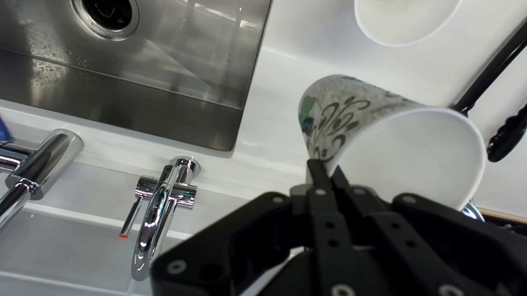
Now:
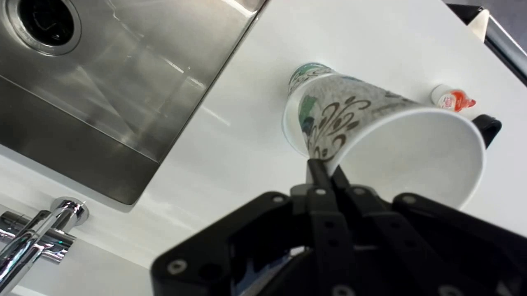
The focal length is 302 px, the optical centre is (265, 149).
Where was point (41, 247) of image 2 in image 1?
[174, 199]
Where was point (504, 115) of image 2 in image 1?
out of view
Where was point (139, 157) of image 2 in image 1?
[224, 109]
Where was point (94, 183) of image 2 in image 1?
[195, 140]
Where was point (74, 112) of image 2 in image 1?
[158, 84]
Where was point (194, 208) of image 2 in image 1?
[286, 140]
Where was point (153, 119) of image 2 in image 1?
[224, 70]
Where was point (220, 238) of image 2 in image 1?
on the gripper
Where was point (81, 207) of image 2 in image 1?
[192, 162]
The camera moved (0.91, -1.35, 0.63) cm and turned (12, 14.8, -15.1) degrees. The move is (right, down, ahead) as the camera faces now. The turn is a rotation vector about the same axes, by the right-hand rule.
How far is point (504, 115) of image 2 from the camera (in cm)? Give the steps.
In image 1: out of view, so can't triangulate
Depth ≈ 40.8 cm
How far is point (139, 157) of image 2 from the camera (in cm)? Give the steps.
In image 1: (224, 109)
Lens distortion: small
Corrected for the turn = (224, 109) rotated by (-12, -14.8, 15.1) degrees = (146, 151)
Shift in x = 146 − 139 = 7 px, too small to triangulate
Depth ≈ 61.8 cm
